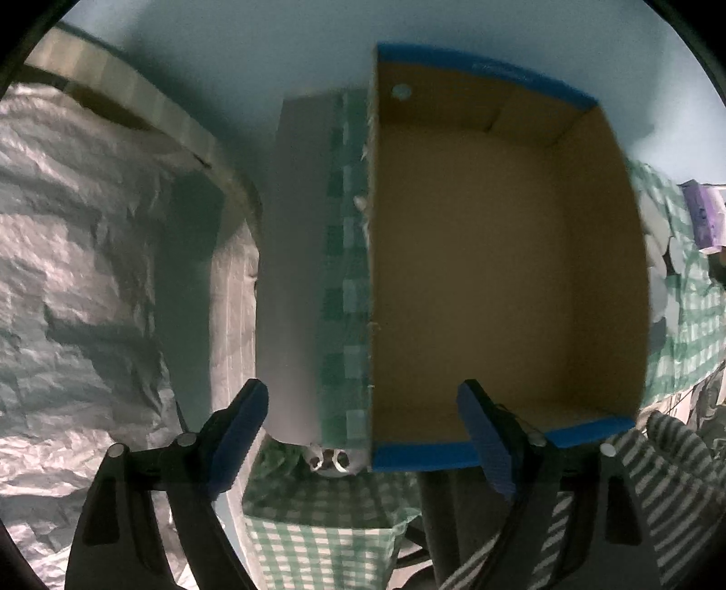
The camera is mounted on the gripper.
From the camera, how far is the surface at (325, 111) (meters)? 0.267 m
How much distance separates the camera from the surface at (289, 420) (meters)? 0.254 m
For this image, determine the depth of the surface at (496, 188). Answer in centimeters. 23.8 cm
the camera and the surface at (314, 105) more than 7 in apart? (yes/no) Yes
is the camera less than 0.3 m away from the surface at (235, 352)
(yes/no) No
